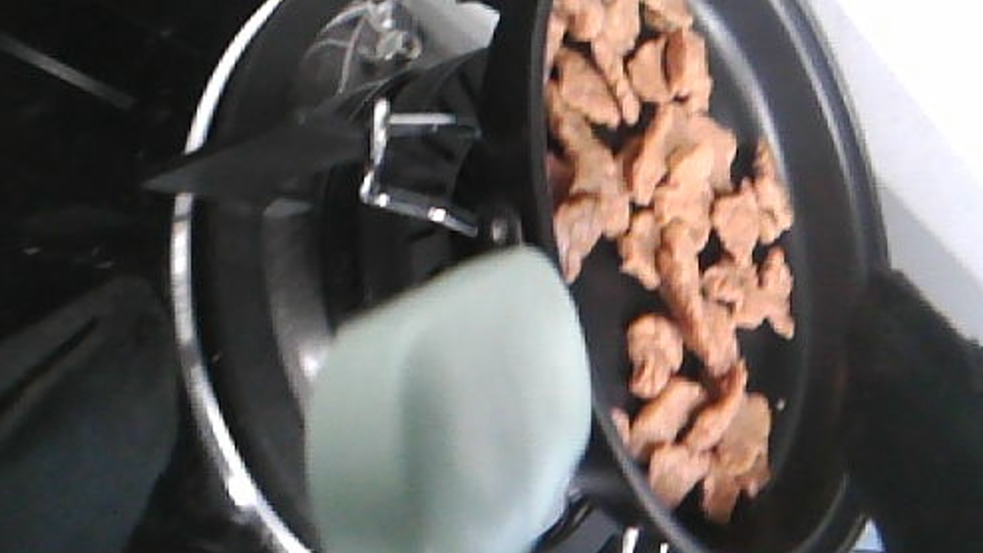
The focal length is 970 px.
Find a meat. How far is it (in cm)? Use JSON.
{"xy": [653, 341], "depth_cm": 22.2}
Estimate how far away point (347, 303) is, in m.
0.22
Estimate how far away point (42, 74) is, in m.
0.20
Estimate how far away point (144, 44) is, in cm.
21.3
